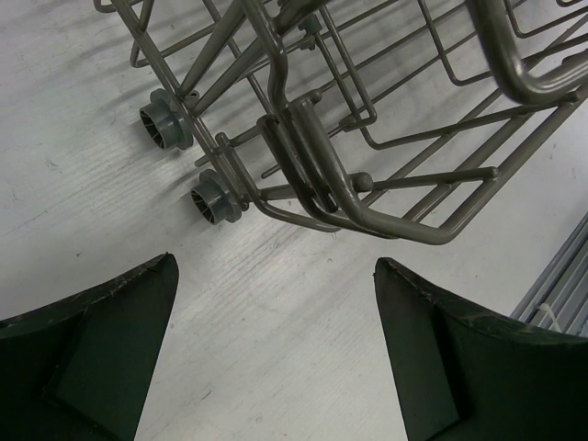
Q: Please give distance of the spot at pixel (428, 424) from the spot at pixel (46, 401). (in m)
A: 0.088m.
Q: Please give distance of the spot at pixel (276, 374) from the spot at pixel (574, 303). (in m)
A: 0.406m.
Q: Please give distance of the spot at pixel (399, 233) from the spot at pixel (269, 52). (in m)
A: 0.061m.
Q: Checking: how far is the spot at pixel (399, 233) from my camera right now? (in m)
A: 0.105m.
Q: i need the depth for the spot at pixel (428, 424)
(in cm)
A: 9.1cm.
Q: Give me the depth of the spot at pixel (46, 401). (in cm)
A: 7.2cm.
